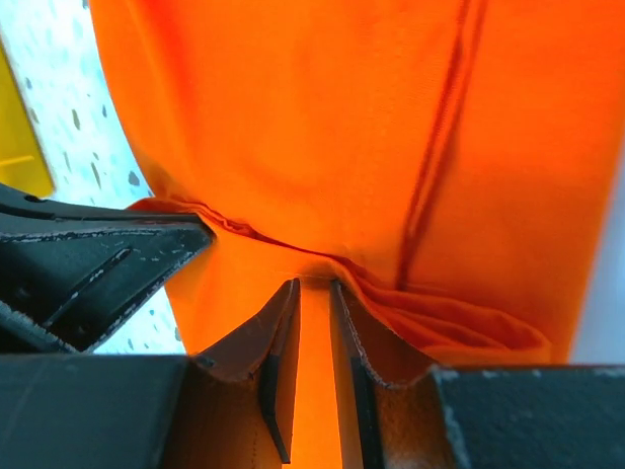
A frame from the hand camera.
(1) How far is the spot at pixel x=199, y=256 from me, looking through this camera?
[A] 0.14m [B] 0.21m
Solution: B
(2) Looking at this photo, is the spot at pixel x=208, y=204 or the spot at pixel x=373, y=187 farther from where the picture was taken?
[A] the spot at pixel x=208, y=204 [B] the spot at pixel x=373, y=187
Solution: A
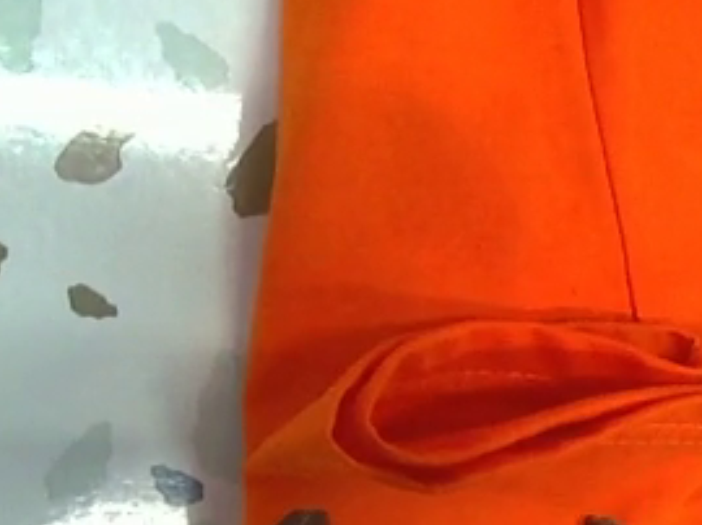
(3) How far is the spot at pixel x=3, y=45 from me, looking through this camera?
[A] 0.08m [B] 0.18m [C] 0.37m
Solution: B
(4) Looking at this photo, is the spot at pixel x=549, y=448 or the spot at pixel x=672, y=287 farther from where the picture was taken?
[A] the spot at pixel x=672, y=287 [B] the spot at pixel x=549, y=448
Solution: A
